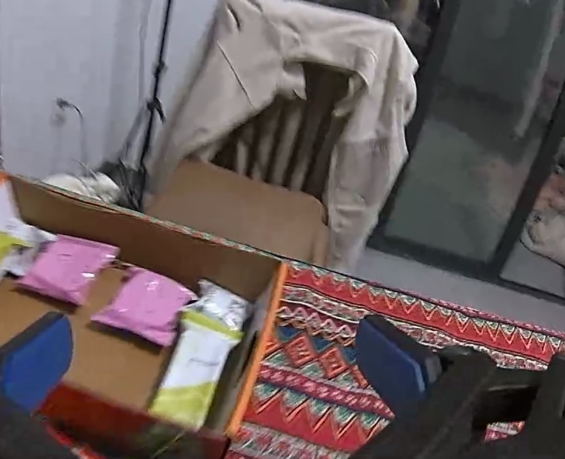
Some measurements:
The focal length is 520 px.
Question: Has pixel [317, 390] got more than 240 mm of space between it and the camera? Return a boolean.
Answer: True

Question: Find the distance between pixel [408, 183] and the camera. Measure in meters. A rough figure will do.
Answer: Approx. 2.13 m.

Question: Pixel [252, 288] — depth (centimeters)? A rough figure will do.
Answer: Approx. 53 cm.

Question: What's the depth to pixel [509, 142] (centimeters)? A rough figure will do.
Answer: Approx. 198 cm.

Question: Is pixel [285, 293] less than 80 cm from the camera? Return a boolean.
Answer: True

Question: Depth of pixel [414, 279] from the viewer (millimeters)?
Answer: Approx. 2020 mm.

